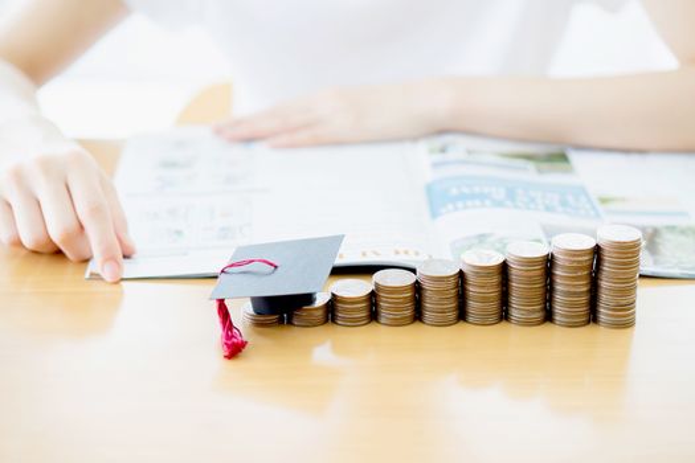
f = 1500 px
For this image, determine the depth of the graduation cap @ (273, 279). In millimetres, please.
844 millimetres or so.
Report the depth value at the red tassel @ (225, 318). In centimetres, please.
It's roughly 83.6 centimetres from the lens.
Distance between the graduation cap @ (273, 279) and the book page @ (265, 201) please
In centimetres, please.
They're about 17.8 centimetres apart.
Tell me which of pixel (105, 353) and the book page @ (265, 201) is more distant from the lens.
The book page @ (265, 201) is farther.
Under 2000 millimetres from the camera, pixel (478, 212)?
yes
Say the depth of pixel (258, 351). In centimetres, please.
Close to 82.8 centimetres.
